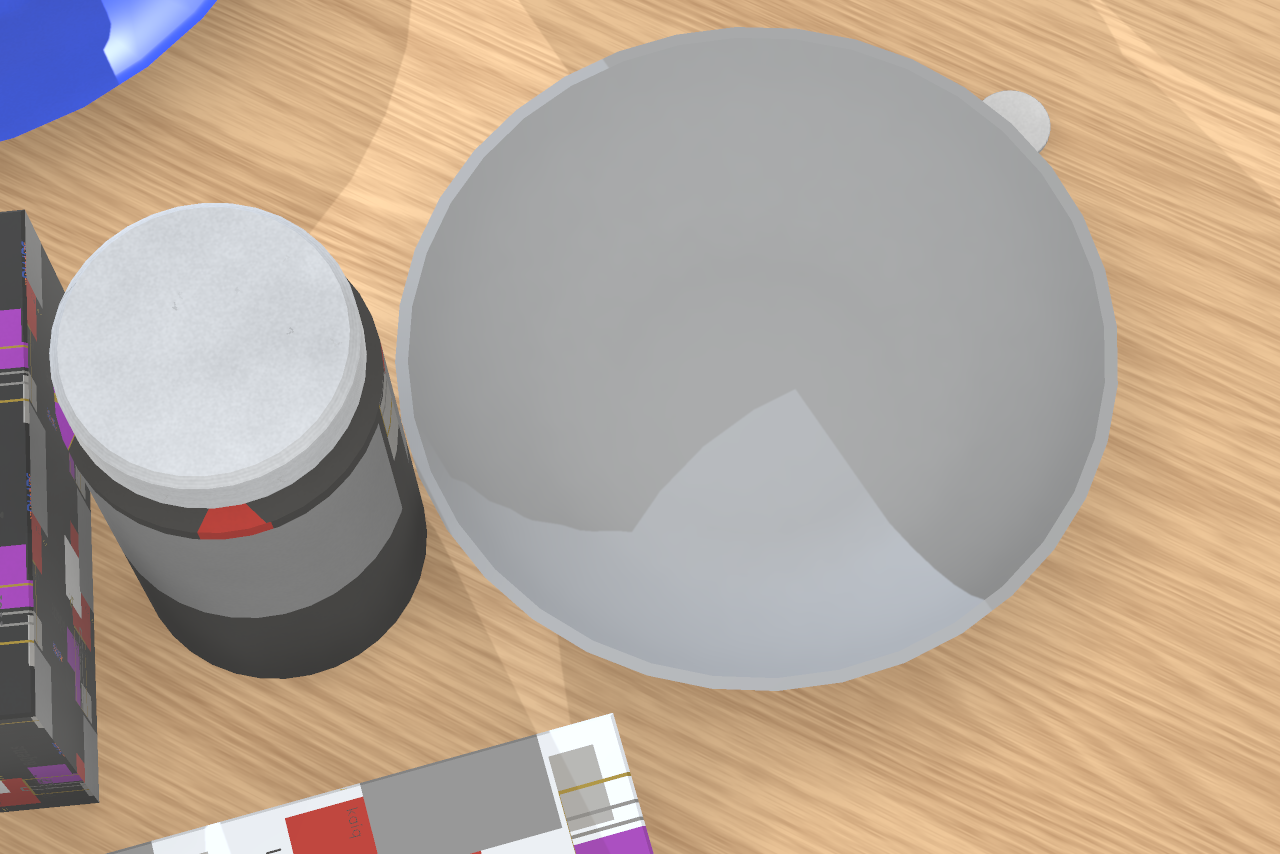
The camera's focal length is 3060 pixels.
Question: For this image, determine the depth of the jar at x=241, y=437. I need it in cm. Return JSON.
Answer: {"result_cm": 61.1}

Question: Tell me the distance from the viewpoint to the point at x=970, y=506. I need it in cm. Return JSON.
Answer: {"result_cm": 72.4}

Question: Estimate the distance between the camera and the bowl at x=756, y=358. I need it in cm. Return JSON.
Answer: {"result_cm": 74.8}

